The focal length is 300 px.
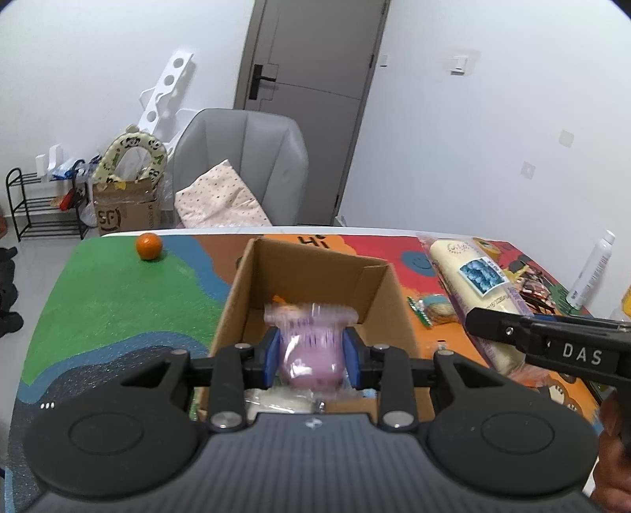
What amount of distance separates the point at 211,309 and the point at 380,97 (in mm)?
1825

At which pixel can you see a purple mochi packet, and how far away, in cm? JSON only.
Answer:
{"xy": [311, 347], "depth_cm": 13.6}

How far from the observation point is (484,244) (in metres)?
0.613

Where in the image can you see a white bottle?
(590, 272)

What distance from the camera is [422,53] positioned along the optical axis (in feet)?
4.012

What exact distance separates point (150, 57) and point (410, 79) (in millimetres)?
1536

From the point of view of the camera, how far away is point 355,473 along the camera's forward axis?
1.73 inches

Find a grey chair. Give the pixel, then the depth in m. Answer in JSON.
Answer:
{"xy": [240, 165], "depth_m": 1.008}

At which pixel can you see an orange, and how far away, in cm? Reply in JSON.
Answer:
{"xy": [149, 246], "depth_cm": 38.9}

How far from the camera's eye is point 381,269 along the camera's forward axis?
1.065 feet

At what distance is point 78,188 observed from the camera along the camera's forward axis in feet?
4.639

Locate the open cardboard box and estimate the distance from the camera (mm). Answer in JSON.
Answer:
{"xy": [316, 264], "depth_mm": 325}

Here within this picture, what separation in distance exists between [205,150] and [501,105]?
114.3cm

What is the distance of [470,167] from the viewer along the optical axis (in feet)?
3.503

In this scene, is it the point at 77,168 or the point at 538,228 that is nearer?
the point at 538,228

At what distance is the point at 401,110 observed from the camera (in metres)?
1.475

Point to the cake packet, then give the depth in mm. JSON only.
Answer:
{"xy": [473, 283], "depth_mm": 181}

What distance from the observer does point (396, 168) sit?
1.567m

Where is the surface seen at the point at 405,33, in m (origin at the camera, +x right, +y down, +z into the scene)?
(0.568, -1.418, 1.326)

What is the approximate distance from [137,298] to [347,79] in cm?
194.5

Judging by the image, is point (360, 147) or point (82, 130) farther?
point (360, 147)

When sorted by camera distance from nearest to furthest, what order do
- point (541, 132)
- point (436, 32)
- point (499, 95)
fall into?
point (541, 132)
point (499, 95)
point (436, 32)

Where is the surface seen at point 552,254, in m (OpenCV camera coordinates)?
(0.792, -0.033, 0.734)
